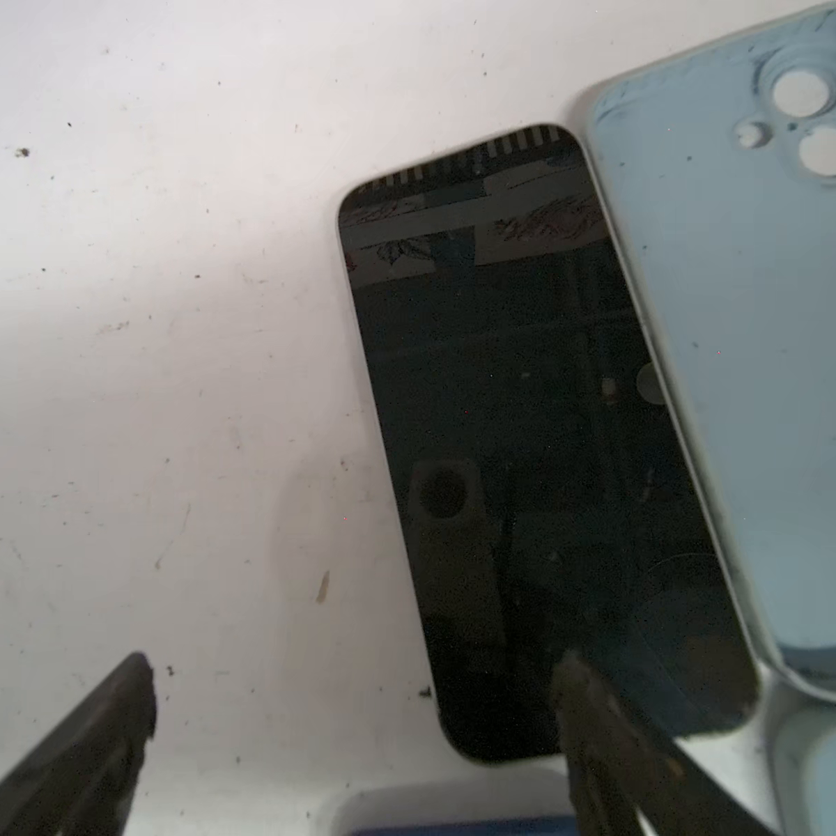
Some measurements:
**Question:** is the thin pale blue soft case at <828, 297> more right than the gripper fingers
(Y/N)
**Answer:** Y

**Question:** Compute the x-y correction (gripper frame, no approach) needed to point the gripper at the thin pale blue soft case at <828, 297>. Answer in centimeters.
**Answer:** 12 cm to the right, 6 cm up

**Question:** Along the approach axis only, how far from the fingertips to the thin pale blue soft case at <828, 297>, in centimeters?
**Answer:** about 5 cm

